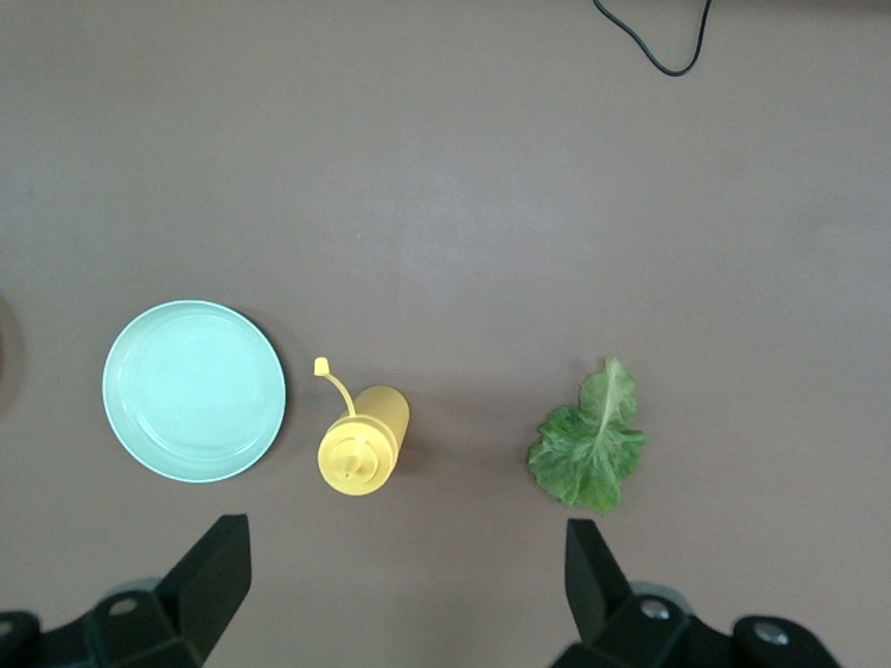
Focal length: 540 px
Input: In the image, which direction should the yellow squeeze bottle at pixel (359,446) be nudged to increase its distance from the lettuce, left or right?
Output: Left.
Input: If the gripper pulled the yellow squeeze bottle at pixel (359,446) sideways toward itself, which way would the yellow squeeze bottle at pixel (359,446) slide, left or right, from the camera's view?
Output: Right.
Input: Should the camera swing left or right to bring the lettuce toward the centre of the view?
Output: Right.
